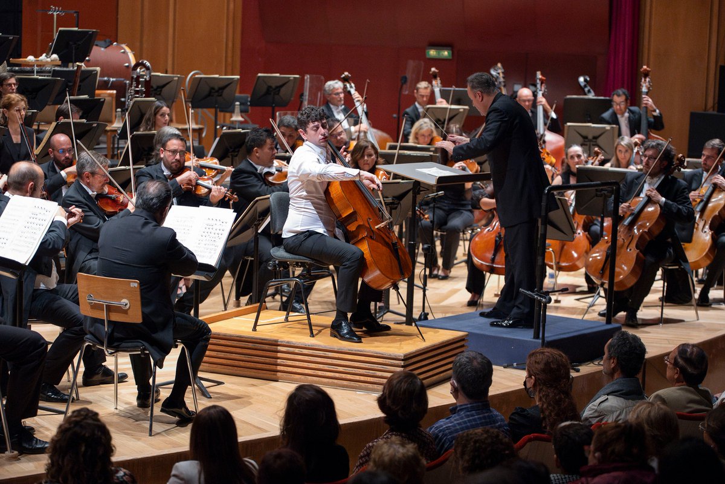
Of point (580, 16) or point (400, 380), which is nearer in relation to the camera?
point (400, 380)

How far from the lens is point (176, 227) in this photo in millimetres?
8157

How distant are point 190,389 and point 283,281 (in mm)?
826

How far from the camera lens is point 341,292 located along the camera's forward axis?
8916 millimetres

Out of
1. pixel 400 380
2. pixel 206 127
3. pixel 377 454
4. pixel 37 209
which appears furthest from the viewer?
pixel 206 127

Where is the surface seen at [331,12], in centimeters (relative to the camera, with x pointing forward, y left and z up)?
(2307, 41, 304)

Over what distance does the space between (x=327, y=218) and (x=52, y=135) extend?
3226mm

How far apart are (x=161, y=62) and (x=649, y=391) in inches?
479

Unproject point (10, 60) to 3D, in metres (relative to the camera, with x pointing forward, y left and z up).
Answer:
(16.20, 3.28, 1.69)

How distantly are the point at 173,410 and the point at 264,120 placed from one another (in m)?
15.7

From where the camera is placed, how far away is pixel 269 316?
10.1 meters

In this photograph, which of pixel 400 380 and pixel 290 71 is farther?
pixel 290 71

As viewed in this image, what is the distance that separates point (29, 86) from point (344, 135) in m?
2.69

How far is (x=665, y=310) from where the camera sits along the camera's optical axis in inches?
499

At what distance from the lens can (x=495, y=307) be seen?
1041 cm

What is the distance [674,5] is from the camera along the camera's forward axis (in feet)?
70.4

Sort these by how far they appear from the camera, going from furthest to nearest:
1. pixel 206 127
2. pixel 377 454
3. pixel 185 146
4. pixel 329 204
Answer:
1. pixel 206 127
2. pixel 185 146
3. pixel 329 204
4. pixel 377 454

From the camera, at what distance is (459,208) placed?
14.3 m

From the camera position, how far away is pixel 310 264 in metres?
9.29

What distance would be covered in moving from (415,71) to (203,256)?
1227 centimetres

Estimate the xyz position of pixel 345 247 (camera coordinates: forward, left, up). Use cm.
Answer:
(884, 8, -3)

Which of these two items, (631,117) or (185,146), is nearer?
(185,146)

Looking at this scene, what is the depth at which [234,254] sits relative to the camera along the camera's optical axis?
11.3 metres
